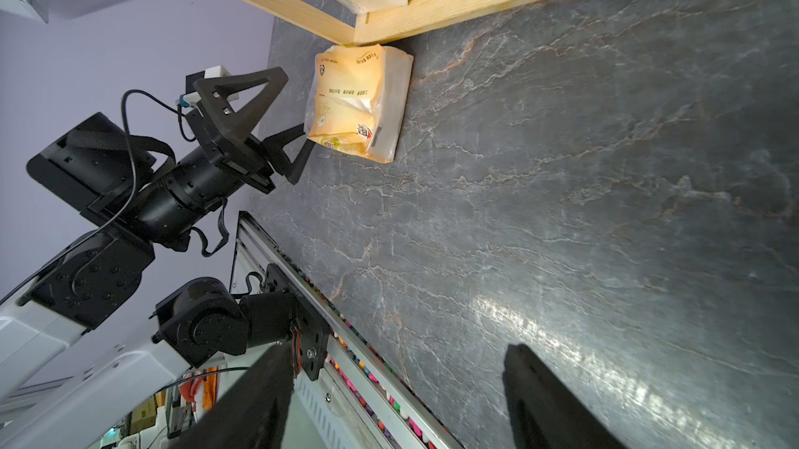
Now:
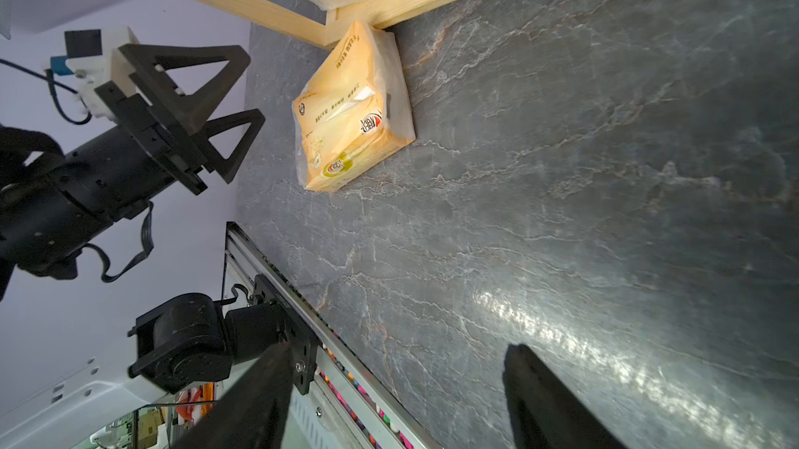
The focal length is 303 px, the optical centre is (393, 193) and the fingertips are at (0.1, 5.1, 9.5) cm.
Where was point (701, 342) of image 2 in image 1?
[706, 340]
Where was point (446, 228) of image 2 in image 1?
[466, 227]
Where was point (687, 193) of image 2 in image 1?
[699, 205]
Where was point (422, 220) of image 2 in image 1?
[442, 218]
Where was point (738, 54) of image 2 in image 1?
[753, 82]
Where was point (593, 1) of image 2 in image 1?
[620, 24]
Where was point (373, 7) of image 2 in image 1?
[405, 14]
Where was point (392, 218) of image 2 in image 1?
[412, 215]
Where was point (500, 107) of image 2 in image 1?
[525, 117]
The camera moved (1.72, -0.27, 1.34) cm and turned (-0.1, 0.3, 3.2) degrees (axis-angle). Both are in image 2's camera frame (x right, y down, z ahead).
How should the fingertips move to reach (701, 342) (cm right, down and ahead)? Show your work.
Same point in image 1: (706, 340)
Lens distortion: small
Corrected for the turn = (706, 340) rotated by (0.1, -0.3, -3.2) degrees = (710, 321)
Parallax in y = 321 - 342 = -21 px
Pixels from centre = 321 - 193 = 128 px
Depth = (focal length * move down - pixels from centre * move ahead) / parallax = (303 * (-0.27) - 128 * 1.34) / (-21) = (-81.81 - 171.52) / (-21) = -253.33 / (-21) = 12.1 cm
Right of the camera ~ 12.3 cm
Down from the camera ~ 5.6 cm
Offset = (right, down, depth) - fingertips = (12.3, 5.6, 12.1) - (0.1, 5.1, 9.5) = (12.2, 0.5, 2.6) cm
Would closing now pinch that exact spot? no
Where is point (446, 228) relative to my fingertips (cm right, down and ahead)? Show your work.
Same point in image 1: (466, 227)
Lens distortion: small
Corrected for the turn = (466, 227) rotated by (0.1, -0.3, -3.2) degrees = (466, 222)
Parallax in x = 466 - 446 = 20 px
Pixels from centre = 466 - 393 = 73 px
Depth = (focal length * move right - pixels from centre * move ahead) / parallax = (303 * 1.72 - 73 * 1.34) / 20 = (521.16 - 97.82) / 20 = 423.34 / 20 = 21.2 cm
Right of the camera = (x - centre x) * depth / focal length = (446 - 393) * 21.2 / 303 = 3.7 cm
Down from the camera = (y - centre y) * depth / focal length = (228 - 193) * 21.2 / 303 = 2.4 cm
Offset = (right, down, depth) - fingertips = (3.7, 2.4, 21.2) - (0.1, 5.1, 9.5) = (3.6, -2.7, 11.7) cm
Would closing now pinch that exact spot? no
